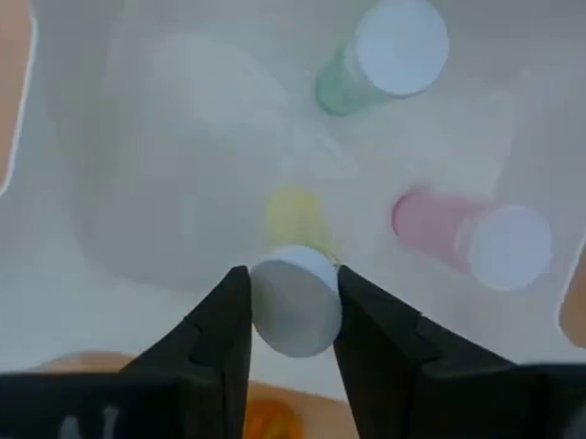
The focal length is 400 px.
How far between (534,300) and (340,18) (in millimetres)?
139

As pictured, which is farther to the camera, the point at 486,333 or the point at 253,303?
the point at 486,333

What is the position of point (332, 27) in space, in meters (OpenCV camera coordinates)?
(0.016, -0.080, 0.167)

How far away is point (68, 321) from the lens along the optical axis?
0.563ft

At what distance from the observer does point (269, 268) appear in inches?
3.81

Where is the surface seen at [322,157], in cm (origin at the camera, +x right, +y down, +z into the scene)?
(1.3, -2.7, 17.5)

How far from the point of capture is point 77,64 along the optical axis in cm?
15.7

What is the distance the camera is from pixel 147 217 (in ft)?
0.55

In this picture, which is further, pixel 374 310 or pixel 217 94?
pixel 217 94

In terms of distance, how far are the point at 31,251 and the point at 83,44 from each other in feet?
0.30

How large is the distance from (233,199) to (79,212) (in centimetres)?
6.8

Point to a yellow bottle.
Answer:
(292,293)

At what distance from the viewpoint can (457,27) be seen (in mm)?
177

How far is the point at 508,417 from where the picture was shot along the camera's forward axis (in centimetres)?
4.3

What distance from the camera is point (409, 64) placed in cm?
11.2

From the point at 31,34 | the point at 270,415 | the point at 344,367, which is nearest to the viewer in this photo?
the point at 344,367

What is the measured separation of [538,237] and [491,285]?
0.065 ft

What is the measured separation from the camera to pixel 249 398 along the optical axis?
191 millimetres
